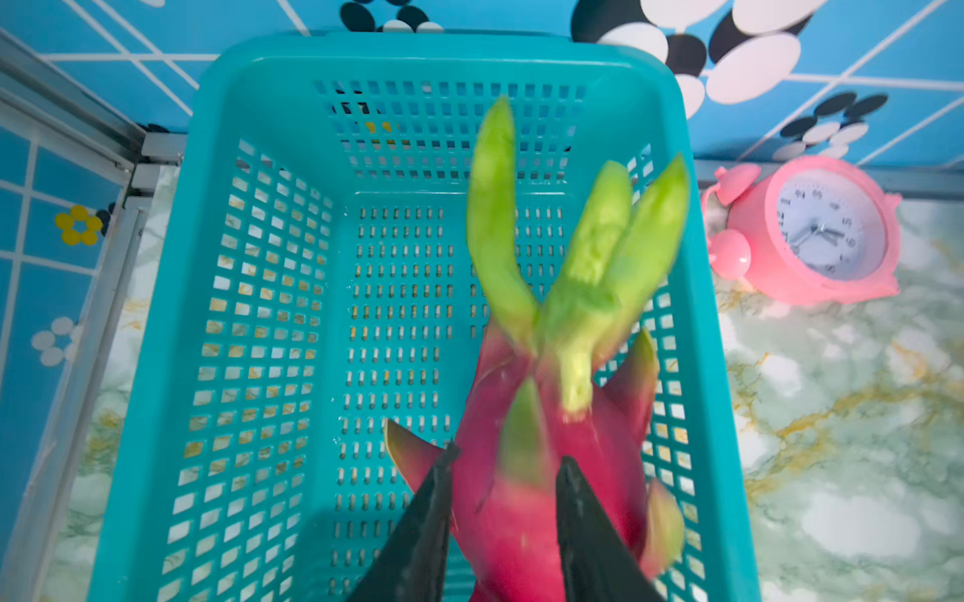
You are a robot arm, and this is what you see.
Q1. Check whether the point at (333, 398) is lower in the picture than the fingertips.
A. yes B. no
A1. B

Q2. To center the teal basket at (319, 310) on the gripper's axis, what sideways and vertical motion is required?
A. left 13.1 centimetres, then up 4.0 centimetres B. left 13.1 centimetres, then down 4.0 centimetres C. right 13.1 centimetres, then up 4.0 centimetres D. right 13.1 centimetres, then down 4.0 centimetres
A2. B

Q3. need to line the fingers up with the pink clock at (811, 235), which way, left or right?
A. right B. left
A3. A

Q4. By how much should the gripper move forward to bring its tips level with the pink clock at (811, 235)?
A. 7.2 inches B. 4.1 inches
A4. A

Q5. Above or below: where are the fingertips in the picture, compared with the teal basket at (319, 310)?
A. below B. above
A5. A

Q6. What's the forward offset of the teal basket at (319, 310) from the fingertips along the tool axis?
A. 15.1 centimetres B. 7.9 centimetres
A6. A

